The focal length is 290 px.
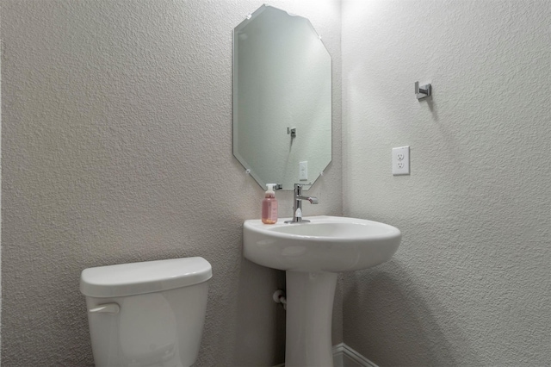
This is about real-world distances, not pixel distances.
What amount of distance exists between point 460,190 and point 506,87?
345 millimetres

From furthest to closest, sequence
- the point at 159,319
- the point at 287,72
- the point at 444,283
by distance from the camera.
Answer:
the point at 287,72, the point at 444,283, the point at 159,319

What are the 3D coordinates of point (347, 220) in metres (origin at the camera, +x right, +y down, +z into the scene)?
(0.31, 0.16, 1.24)

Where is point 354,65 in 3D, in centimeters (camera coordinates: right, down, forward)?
(39, -59, 144)

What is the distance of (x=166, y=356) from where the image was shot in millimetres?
845

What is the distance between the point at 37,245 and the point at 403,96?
4.61ft

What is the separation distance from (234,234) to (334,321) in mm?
701

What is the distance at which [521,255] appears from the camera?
0.85 m

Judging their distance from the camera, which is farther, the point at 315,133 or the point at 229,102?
the point at 315,133

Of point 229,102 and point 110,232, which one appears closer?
point 110,232

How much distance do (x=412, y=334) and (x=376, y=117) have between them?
91cm

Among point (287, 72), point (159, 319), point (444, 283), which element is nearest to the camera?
point (159, 319)

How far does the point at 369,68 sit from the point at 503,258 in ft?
3.07

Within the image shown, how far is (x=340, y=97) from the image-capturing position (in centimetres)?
150

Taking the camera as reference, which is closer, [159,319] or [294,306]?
[159,319]

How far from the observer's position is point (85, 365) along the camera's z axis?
36.8 inches

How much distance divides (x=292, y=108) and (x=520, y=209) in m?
0.93

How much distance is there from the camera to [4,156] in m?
0.84

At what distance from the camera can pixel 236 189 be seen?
1195mm

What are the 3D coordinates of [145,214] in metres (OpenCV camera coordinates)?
(-0.47, 0.11, 1.03)

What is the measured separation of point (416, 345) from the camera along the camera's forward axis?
3.64ft

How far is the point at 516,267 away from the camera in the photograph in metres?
0.86

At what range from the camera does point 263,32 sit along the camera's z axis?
50.6 inches
